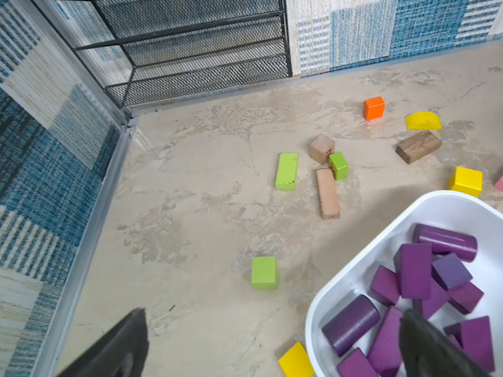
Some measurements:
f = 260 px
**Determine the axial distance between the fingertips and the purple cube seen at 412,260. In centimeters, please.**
13.9 centimeters

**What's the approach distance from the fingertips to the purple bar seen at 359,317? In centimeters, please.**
11.2 centimeters

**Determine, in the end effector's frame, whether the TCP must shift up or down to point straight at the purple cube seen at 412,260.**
down

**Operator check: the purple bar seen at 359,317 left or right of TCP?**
right

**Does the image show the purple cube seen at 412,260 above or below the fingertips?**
above

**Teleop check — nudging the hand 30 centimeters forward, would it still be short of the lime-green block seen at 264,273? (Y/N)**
N

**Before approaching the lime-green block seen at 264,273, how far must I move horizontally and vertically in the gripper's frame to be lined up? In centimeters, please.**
left: 1.1 centimeters; down: 15.0 centimeters

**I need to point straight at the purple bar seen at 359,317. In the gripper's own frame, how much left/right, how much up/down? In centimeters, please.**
right: 8.8 centimeters; down: 15.6 centimeters

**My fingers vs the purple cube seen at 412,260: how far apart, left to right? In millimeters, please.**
right: 145 millimeters

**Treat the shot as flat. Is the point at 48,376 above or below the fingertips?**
below

